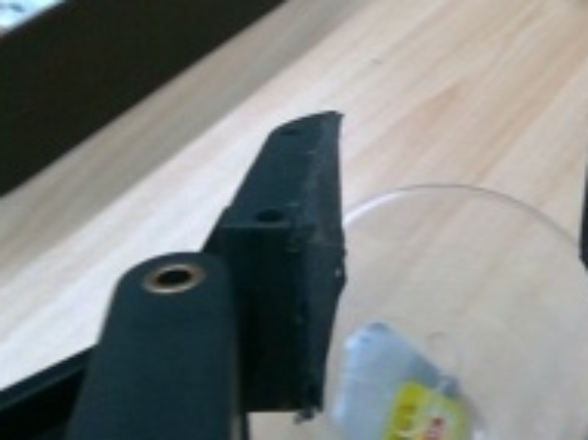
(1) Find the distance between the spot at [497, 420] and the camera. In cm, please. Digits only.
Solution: 21.2
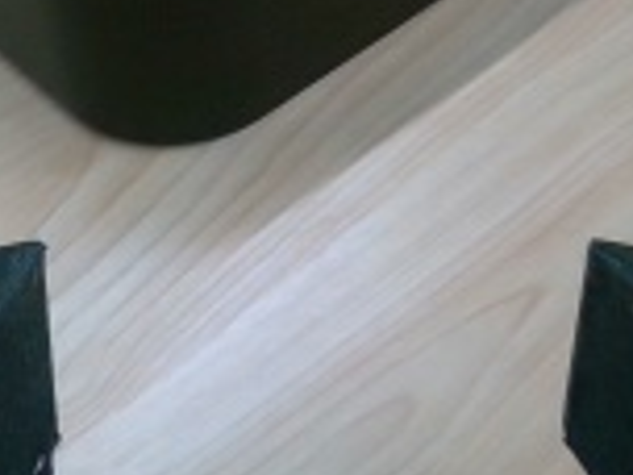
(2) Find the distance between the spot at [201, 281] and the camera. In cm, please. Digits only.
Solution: 24.5
